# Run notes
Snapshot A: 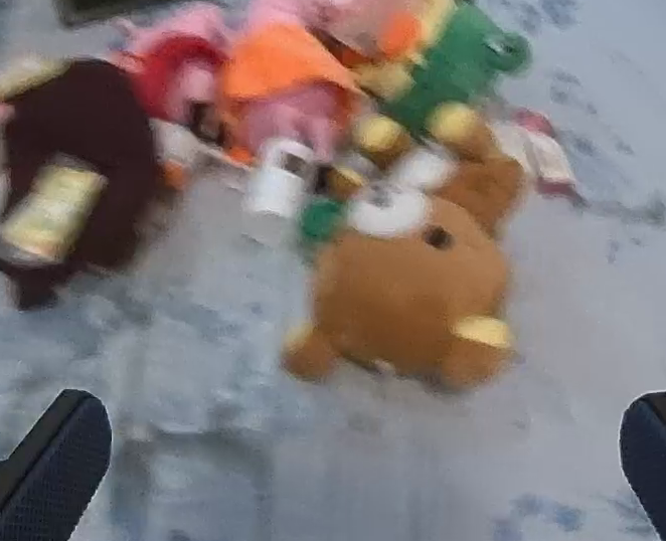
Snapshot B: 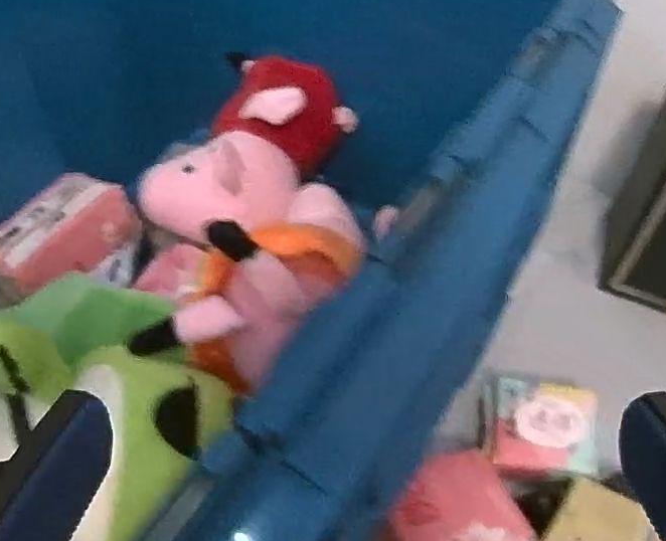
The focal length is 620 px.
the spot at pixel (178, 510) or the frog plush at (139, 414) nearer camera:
The spot at pixel (178, 510).
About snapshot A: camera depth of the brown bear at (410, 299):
33.7 cm.
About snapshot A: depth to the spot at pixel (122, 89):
44.4 cm.
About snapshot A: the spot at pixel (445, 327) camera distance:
33.6 cm.
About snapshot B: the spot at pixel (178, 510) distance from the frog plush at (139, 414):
14.9 cm.
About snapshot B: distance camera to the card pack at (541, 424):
42.4 cm.
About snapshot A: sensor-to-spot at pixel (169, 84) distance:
50.0 cm.
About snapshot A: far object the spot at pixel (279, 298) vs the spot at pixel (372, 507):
The spot at pixel (279, 298).
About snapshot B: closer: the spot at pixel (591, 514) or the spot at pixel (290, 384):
The spot at pixel (290, 384).
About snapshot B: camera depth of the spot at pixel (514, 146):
23.1 cm.
